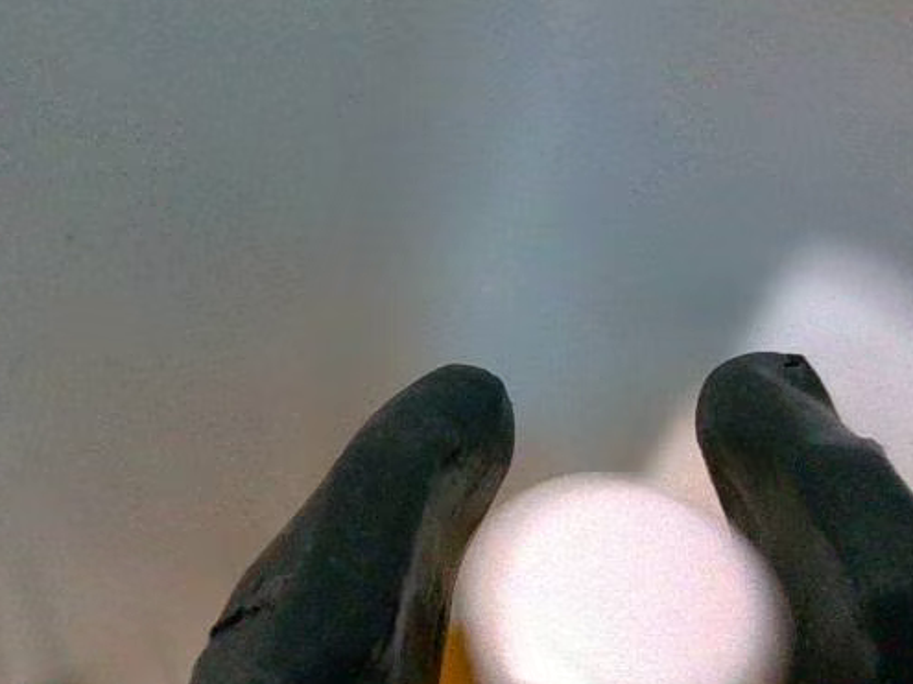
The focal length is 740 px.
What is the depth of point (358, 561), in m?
0.063
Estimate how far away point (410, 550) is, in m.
0.065
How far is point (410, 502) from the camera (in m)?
0.069
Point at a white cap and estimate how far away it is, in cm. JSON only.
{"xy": [620, 618], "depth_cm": 6.9}
